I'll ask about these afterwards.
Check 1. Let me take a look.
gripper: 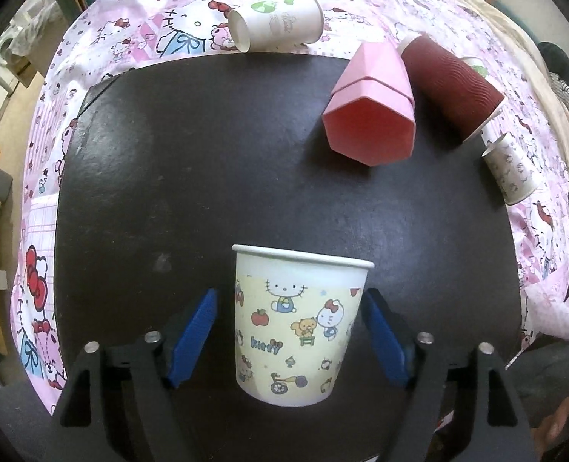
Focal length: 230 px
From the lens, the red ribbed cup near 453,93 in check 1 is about 16.0 centimetres away.
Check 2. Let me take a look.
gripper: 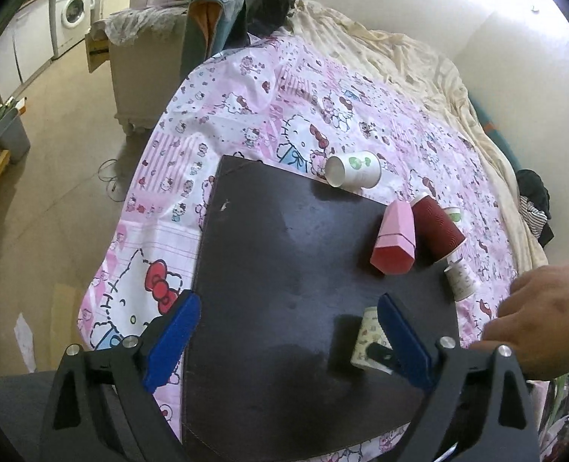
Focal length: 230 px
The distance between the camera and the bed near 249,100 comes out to 39.2 centimetres.
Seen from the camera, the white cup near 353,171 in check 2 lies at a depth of 34.8 centimetres.
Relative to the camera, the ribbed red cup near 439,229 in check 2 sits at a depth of 36.2 centimetres.
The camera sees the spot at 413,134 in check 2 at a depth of 59.0 centimetres.
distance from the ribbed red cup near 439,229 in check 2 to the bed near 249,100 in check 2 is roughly 43.3 centimetres
